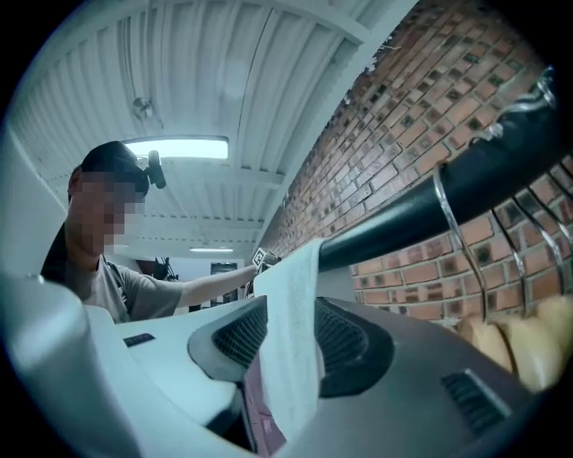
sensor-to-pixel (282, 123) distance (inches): 44.3
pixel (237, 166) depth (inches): 61.0
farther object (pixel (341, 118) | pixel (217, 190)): pixel (217, 190)
